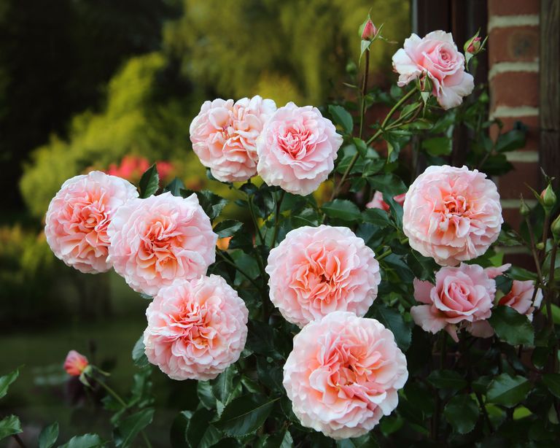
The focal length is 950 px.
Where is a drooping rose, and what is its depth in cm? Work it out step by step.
Pixel: (344, 374)
Edge pixels: (316, 430), (373, 319)
Size in the image = √((373 - 316)² + (430 - 319)²) = 125 px
True size ≈ 8.6 cm
Distance from the camera = focal length × true size / size in the image = 950 × 8.6 / 125 = 65.4 cm
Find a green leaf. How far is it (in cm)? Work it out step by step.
Pixel: (245, 414)
Edge pixels: (218, 428), (277, 398)
Size in the image = √((277 - 218)² + (428 - 398)²) = 66 px
True size ≈ 5.3 cm
Distance from the camera = focal length × true size / size in the image = 950 × 5.3 / 66 = 76.3 cm
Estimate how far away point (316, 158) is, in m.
0.733
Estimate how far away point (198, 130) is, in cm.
77.8
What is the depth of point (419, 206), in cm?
70.2
